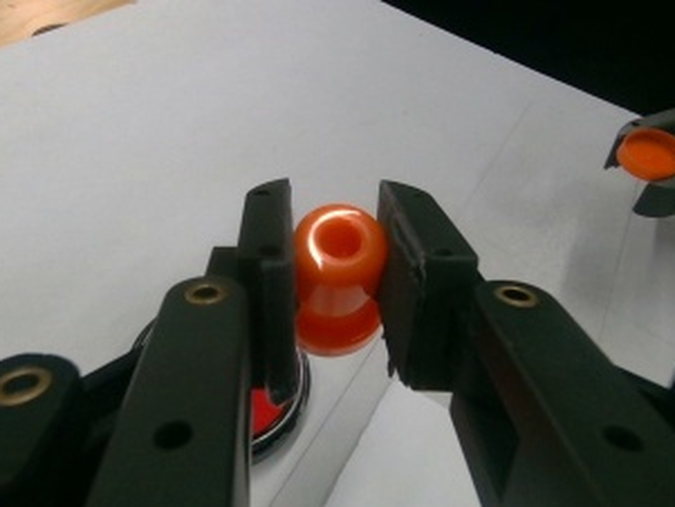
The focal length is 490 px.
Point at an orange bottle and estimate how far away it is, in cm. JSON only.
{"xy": [337, 236], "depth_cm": 10.1}
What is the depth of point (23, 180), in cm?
23.9
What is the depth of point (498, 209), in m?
0.296
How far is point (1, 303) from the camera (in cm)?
19.5
